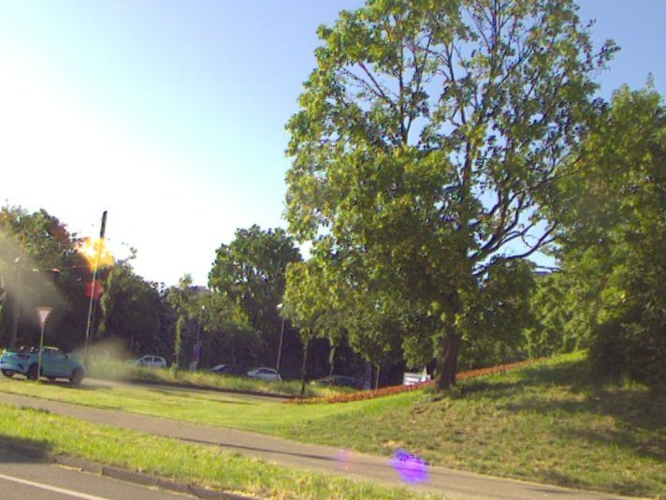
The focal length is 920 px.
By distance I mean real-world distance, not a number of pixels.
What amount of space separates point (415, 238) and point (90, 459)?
1103 centimetres

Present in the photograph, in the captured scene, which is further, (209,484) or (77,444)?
(77,444)

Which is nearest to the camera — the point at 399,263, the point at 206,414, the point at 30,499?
the point at 30,499

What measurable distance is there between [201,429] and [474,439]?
6.90 metres

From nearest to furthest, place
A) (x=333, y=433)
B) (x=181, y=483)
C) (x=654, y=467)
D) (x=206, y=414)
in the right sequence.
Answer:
1. (x=181, y=483)
2. (x=654, y=467)
3. (x=333, y=433)
4. (x=206, y=414)

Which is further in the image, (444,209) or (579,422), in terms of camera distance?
(444,209)

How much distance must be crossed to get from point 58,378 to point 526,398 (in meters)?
23.5

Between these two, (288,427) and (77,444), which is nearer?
(77,444)

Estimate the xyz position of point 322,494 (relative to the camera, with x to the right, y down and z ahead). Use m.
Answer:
(-0.13, 2.91, 11.25)

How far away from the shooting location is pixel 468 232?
20.2 metres

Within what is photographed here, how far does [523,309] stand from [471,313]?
3.55 feet

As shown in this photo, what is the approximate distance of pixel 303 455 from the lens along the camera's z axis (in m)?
18.2

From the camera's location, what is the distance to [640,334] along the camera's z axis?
22.2 metres

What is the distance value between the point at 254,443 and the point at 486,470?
5.16 m

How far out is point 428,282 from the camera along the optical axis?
23.0 metres

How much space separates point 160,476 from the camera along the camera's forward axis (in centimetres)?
1182

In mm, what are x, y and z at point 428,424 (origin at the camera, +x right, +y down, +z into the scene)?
(2252, 3996, 22104)

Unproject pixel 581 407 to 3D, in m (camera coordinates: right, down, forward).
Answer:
(5.50, 3.42, 21.20)

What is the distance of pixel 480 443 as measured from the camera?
65.5 ft

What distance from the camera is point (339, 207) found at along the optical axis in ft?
78.3

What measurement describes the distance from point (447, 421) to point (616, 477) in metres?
5.89

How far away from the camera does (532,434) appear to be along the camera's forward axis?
20.0 meters

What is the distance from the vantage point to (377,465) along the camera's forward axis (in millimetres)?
17550
